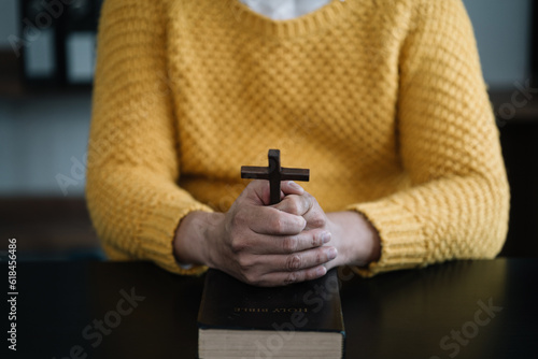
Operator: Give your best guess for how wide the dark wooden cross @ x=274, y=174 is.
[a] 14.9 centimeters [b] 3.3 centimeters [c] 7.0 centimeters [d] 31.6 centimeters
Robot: [c]
